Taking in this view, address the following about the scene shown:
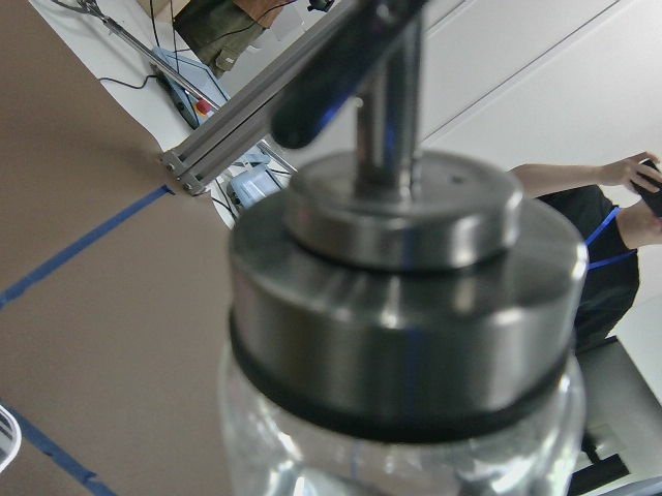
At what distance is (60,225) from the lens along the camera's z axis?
17.24 inches

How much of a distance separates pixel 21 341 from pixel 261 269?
0.24m

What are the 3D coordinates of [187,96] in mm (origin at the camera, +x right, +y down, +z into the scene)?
(-298, -309, 986)

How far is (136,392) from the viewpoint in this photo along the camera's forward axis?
1.324 ft

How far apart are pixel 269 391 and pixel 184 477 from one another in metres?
0.23

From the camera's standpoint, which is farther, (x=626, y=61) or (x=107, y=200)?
(x=626, y=61)

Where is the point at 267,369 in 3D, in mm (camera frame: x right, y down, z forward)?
(-30, 57, 221)

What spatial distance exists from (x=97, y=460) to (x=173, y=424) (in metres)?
0.08

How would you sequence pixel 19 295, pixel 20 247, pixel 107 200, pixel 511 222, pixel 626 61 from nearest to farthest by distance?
pixel 511 222 < pixel 19 295 < pixel 20 247 < pixel 107 200 < pixel 626 61

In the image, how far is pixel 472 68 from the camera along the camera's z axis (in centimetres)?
228.6

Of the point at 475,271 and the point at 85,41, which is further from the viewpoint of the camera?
the point at 85,41

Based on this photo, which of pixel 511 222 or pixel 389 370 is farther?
pixel 511 222

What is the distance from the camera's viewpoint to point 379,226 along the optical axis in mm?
188

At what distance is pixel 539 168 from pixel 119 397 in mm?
1304

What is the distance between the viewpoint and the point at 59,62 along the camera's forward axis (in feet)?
1.88

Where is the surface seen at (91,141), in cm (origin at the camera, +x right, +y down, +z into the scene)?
(-27.2, -11.9, 54.0)

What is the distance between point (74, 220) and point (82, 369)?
0.502ft

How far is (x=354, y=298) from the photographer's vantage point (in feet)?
0.62

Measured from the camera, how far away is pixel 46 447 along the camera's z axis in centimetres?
32.1

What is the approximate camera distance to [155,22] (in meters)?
1.15

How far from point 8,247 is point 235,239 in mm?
239

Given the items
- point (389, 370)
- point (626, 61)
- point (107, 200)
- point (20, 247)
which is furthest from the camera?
point (626, 61)

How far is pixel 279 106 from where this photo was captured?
0.558 ft
